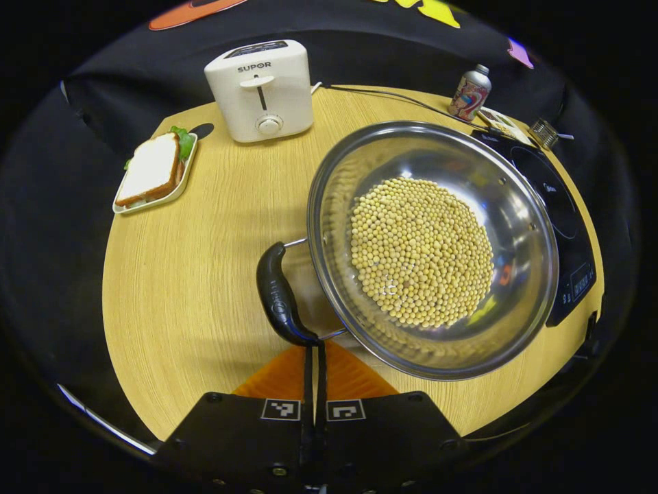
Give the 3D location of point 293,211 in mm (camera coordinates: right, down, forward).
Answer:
(-39, -43, 232)

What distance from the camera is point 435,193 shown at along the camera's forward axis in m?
0.224

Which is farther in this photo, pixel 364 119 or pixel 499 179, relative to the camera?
pixel 364 119

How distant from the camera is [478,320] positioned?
0.174 metres

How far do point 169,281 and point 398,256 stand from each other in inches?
9.66

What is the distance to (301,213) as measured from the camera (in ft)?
0.757

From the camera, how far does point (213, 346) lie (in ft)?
0.567

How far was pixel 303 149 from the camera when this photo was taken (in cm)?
27.1

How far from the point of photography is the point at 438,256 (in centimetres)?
20.3

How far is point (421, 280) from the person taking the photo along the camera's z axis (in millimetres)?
194

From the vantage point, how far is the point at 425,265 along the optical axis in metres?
0.199

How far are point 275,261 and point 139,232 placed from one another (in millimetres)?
236

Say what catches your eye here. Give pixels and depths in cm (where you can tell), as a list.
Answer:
- cable (425, 106)
- small tray (181, 185): 22.6 cm
- white toaster (260, 89): 17.6 cm
- round wooden table (192, 274): 20.0 cm
- black induction cooktop (559, 213)
- steel pot (333, 185): 16.8 cm

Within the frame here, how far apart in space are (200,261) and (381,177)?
22.0 cm

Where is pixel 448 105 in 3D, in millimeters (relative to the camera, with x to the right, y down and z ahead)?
(292, -385, 361)

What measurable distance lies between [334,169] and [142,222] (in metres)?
0.272

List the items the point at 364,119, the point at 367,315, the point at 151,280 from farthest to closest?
the point at 364,119
the point at 151,280
the point at 367,315

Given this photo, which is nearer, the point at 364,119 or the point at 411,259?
the point at 411,259
